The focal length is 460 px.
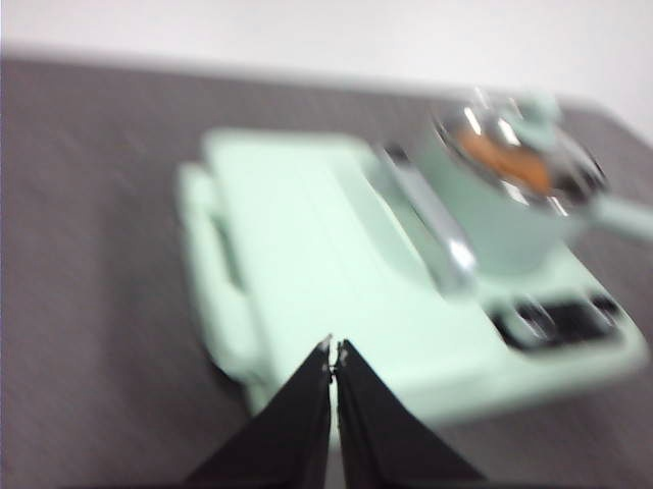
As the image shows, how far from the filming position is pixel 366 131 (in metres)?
0.668

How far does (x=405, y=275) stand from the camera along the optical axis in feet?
1.109

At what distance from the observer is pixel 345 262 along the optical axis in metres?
0.333

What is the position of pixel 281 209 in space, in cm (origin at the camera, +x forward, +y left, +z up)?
(36.0, 4.1, 2.8)

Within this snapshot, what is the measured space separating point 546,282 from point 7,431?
0.427 meters

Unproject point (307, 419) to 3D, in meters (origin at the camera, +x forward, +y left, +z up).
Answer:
(0.082, 0.005, -0.031)

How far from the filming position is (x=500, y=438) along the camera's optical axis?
363mm

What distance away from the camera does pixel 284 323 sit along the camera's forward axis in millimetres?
280

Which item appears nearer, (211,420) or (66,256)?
(211,420)

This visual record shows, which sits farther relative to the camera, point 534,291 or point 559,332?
point 534,291

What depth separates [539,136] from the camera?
38.7 centimetres

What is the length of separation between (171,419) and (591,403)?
1.151 feet

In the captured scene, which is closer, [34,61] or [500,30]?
[34,61]

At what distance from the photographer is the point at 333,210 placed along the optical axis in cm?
37.6

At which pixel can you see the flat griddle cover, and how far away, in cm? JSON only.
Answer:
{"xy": [306, 235], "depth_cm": 34.3}

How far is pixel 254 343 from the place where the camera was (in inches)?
10.78

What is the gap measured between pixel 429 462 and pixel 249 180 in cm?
32.8

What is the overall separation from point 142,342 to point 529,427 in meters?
0.310
